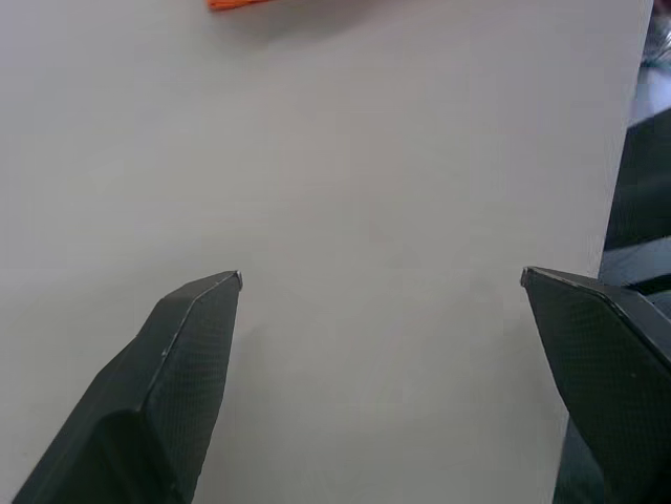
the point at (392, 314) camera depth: 112 mm
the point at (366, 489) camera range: 90 mm
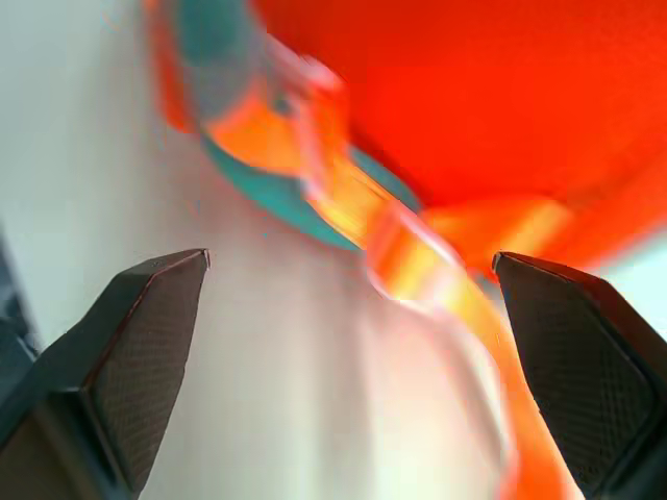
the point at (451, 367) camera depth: 167 mm
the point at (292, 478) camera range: 139 mm
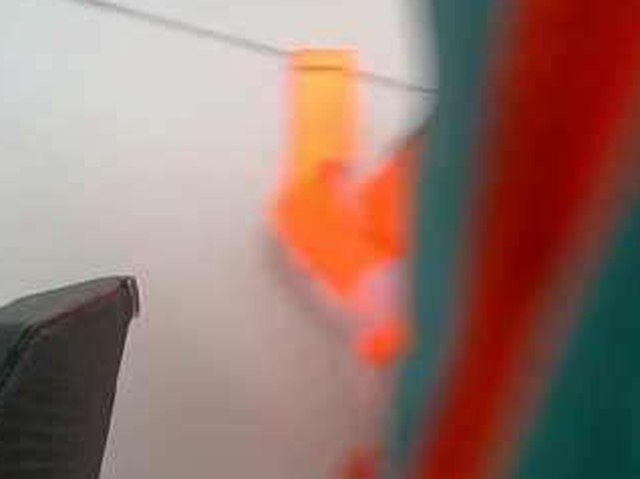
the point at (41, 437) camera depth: 74 mm
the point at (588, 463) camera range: 71 mm
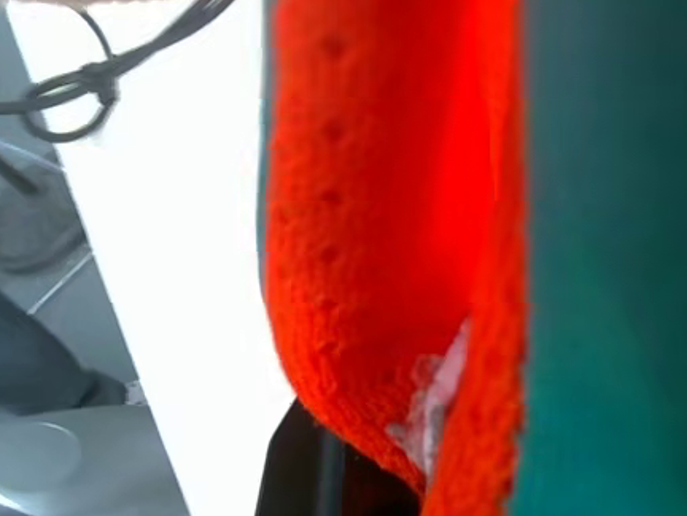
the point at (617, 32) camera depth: 42 mm
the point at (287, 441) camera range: 66 mm
